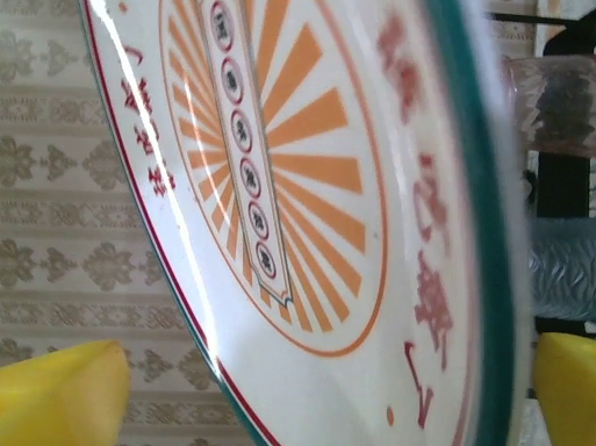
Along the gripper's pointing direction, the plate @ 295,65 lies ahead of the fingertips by 2.8 cm.
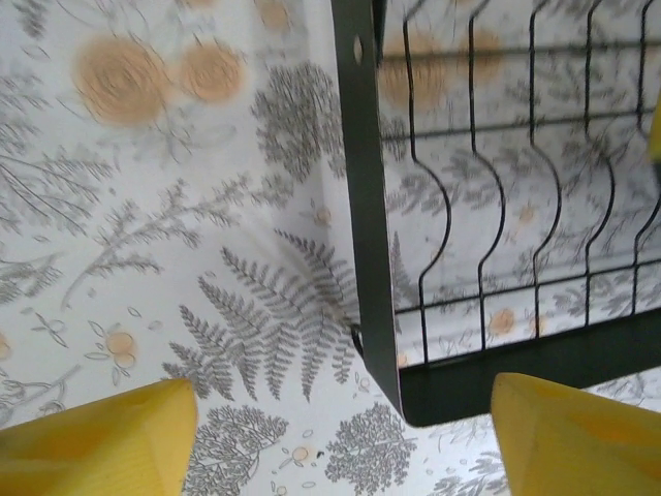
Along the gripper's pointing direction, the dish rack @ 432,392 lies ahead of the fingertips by 8.3 cm.
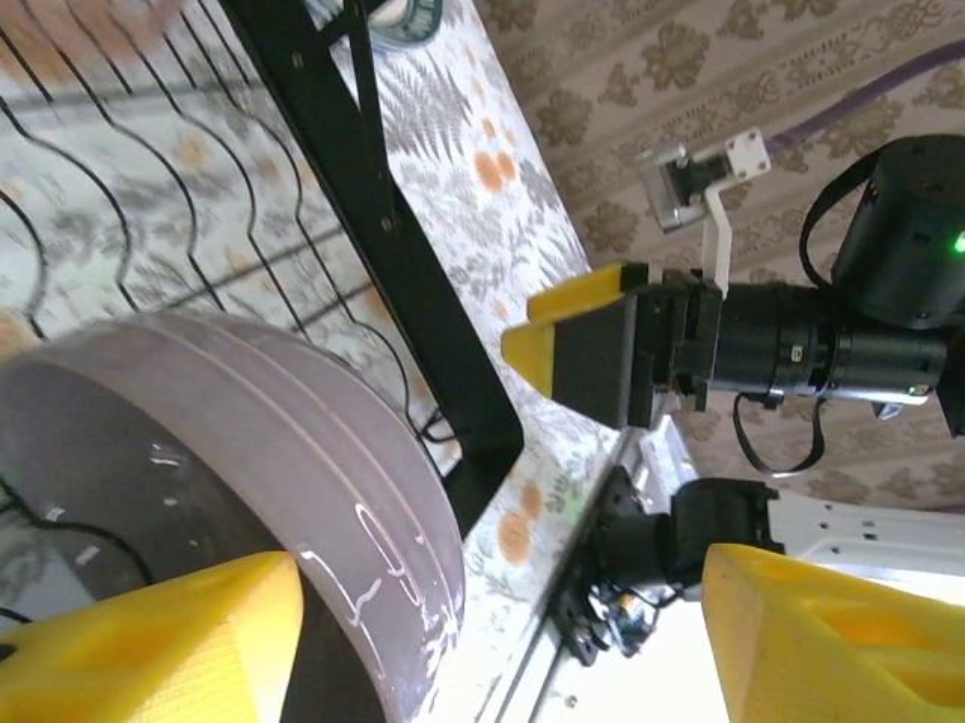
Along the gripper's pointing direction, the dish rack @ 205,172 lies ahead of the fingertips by 25.0 cm.
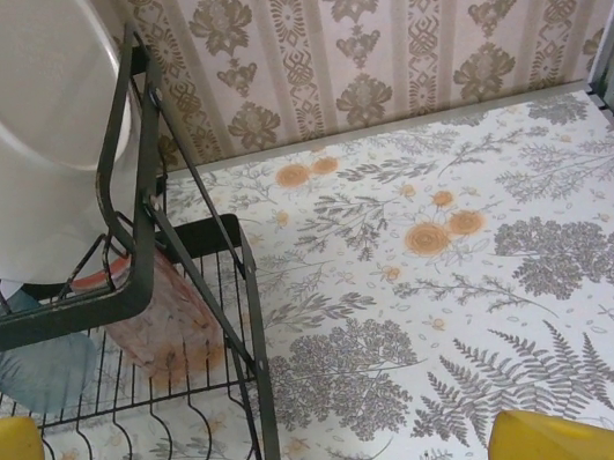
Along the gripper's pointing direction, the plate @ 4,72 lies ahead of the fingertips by 11.9 cm.
